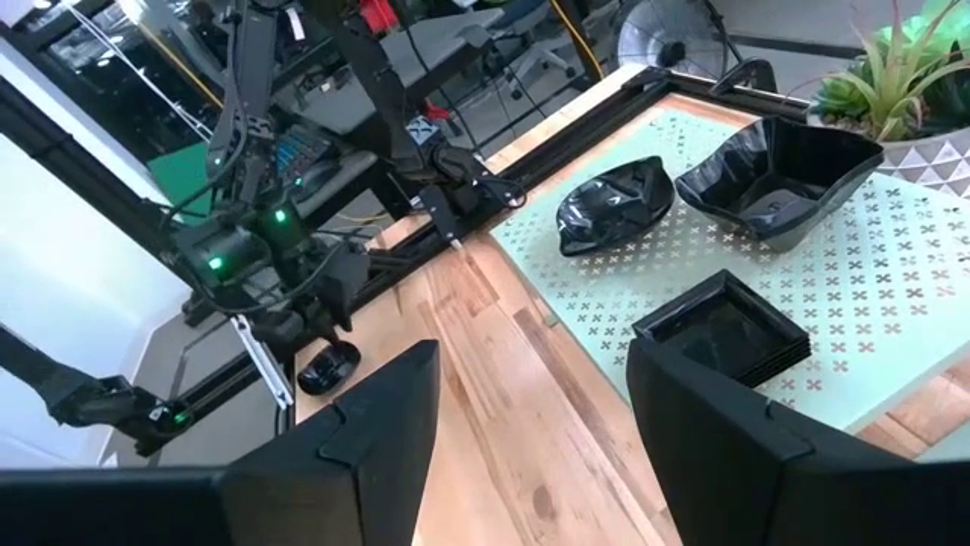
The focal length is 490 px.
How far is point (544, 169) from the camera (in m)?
0.774
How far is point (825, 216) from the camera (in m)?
0.289
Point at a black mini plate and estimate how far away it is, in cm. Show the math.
Position in the image: (722, 326)
Edge pixels: (674, 299), (803, 358)
Span in pixels = sqrt((803 - 674)^2 + (358 - 299)^2) = 142 px
Real span ≈ 6.9 cm
Distance = focal length * real span / span in pixels = 490 * 6.9 / 142 = 23.8 cm
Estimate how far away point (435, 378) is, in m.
0.098
